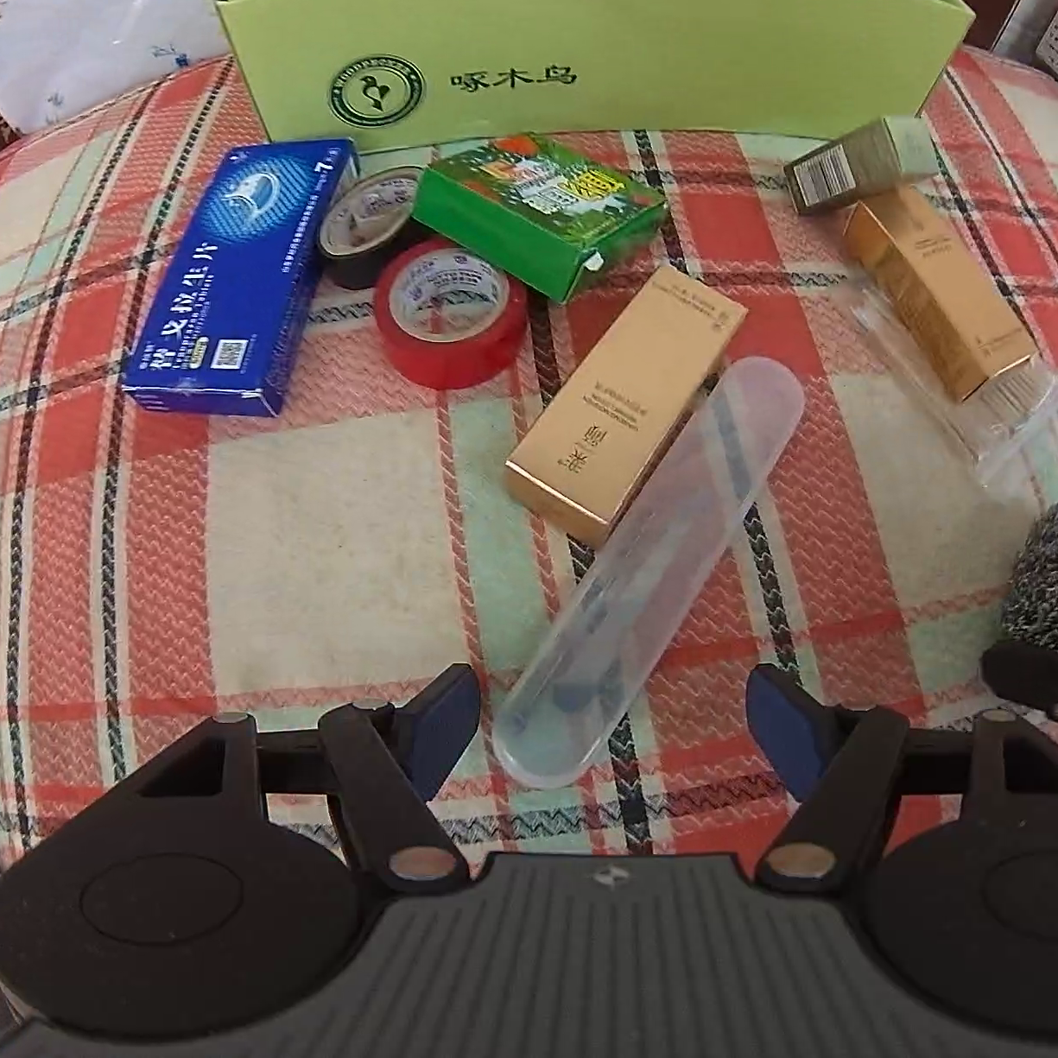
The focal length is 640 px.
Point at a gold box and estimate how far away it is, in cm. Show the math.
Location: (629, 402)
Edge pixels: (576, 368), (676, 435)
Size in pixels = √((676 − 576)² + (435 − 368)²) = 120 px
True size ≈ 3.2 cm
Distance from the camera = focal length × true size ÷ size in pixels = 640 × 3.2 ÷ 120 = 17.1 cm
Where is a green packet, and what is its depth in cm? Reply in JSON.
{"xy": [542, 208], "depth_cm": 17.0}
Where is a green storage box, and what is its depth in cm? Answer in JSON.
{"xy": [594, 48], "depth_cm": 18.5}
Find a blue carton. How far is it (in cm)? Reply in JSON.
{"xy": [240, 273], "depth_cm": 17.3}
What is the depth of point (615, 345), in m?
0.171
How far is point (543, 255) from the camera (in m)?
0.169
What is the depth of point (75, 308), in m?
0.183
